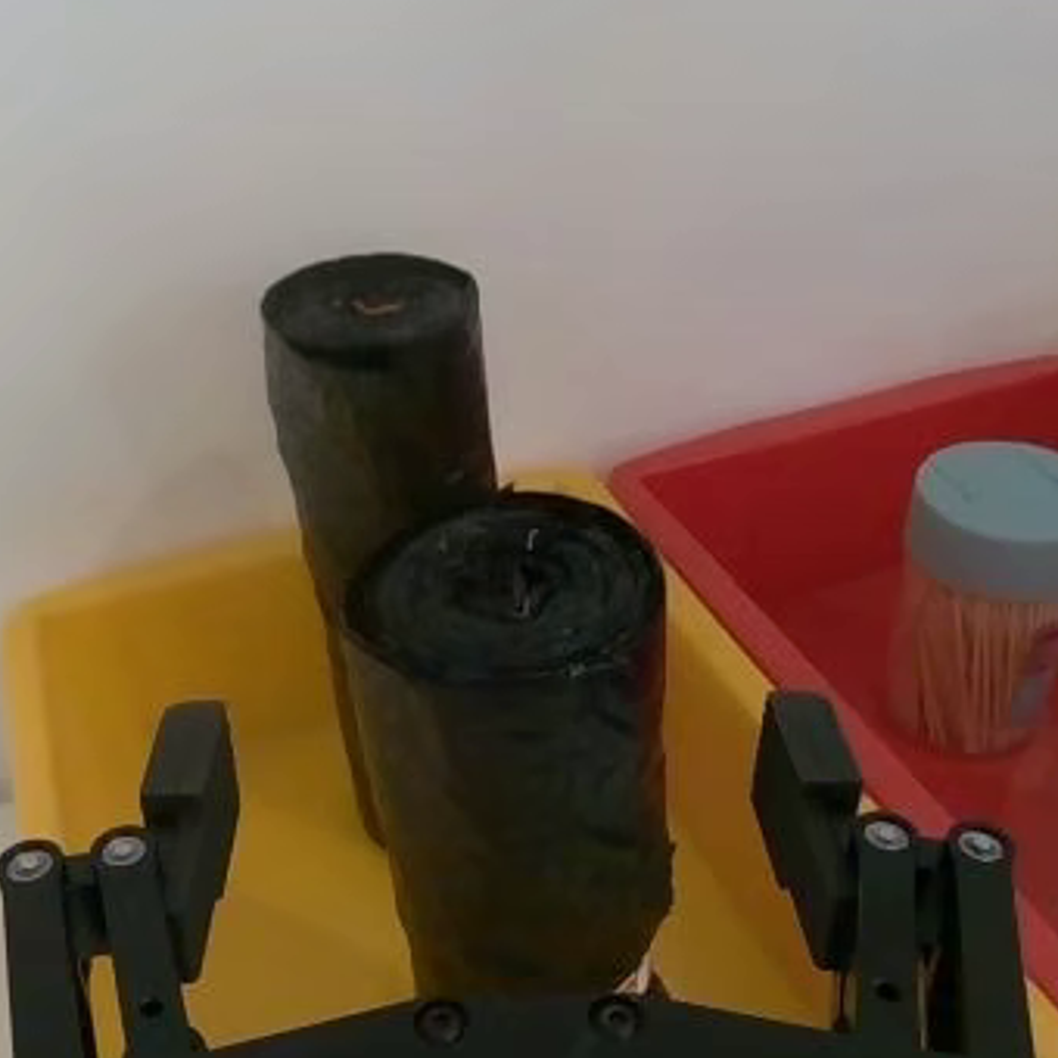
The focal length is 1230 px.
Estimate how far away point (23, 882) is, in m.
0.147
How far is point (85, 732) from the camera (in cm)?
35.1
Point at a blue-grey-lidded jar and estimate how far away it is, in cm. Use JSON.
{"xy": [1006, 518], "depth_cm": 33.4}
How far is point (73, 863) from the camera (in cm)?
15.1
